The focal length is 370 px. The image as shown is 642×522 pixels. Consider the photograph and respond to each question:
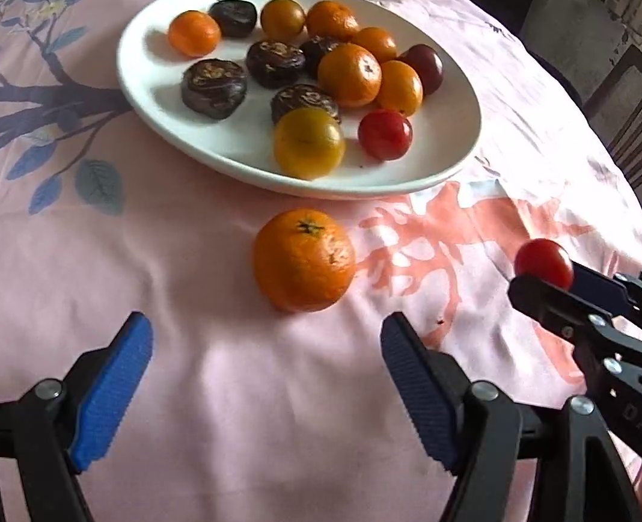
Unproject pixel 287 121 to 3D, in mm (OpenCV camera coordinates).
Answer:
(-15, -67, 168)

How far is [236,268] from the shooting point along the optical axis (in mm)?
169

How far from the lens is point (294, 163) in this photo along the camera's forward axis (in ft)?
0.562

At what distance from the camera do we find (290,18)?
0.233m

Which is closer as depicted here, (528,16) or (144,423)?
(144,423)

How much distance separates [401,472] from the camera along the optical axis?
14.4 centimetres

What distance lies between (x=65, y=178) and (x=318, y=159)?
0.139 metres

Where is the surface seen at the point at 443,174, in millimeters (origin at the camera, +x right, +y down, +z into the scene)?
(65, -43, 181)

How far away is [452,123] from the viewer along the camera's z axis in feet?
0.770

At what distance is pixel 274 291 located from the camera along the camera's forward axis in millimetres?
151

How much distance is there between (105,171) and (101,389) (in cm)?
14.1

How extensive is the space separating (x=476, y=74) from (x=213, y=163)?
307 mm

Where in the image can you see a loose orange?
(303, 260)

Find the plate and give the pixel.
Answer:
[150,88]

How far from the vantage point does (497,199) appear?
0.767ft

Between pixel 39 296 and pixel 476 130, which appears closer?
pixel 39 296

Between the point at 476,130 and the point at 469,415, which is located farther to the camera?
the point at 476,130

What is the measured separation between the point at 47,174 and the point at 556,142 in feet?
1.371

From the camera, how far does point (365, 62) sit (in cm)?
19.9
